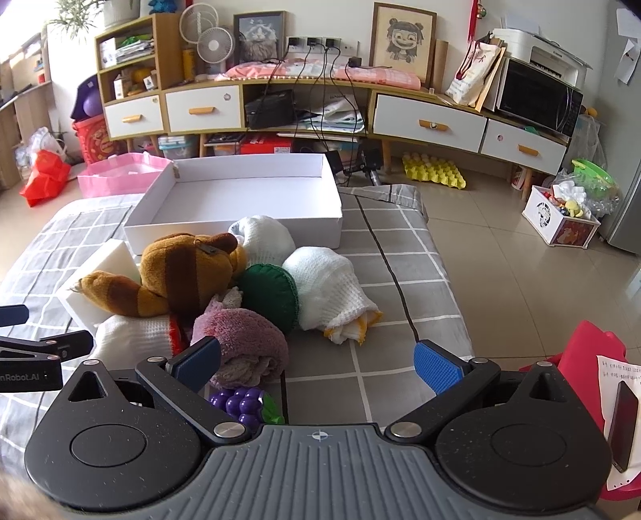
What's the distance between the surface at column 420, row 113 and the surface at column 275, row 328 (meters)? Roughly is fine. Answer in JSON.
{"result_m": 1.20}
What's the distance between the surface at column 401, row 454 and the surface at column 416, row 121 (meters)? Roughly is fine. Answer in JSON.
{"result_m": 1.31}
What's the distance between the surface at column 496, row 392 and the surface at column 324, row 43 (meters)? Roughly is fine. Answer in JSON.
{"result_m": 1.56}
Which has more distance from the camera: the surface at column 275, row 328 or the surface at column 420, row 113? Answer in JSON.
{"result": "surface at column 420, row 113"}
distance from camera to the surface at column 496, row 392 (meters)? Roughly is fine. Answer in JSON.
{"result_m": 0.08}
